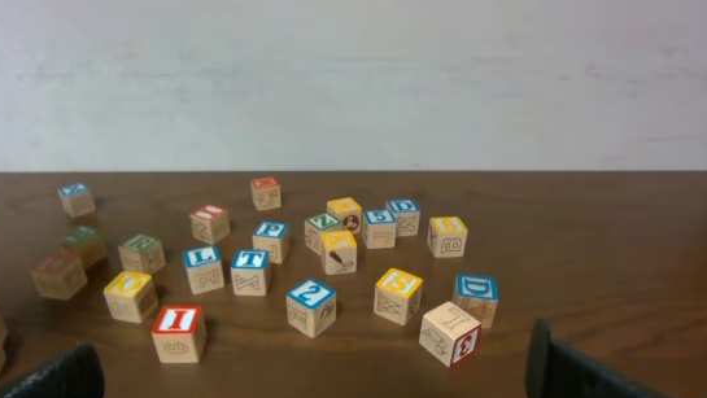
Query: What is the distance between the camera and the yellow-faced cube at <397, 300>? Tell me briefly.
Result: It's roughly 338 millimeters from the lens.
Query: narrower than 29 millimeters, the yellow-faced cube at <397, 300>? (Y/N)
Result: N
